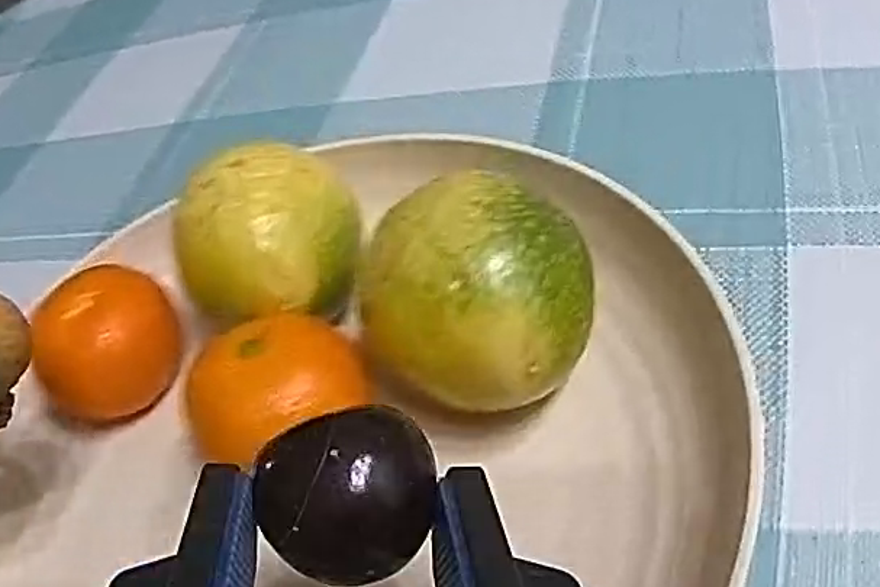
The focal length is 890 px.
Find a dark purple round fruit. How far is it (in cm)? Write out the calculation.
Location: (347, 494)
Edges: (319, 416), (374, 581)
Size in the image = sqrt((374 - 319)^2 + (581 - 416)^2) = 174 px
Physical size ≈ 2.5 cm
Distance from the camera = focal length * physical size / size in the image = 890 * 2.5 / 174 = 12.8 cm
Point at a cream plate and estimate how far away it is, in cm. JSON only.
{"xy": [699, 325], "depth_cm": 17.1}
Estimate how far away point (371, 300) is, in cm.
18.6
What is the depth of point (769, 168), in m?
0.23
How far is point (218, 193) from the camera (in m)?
0.21
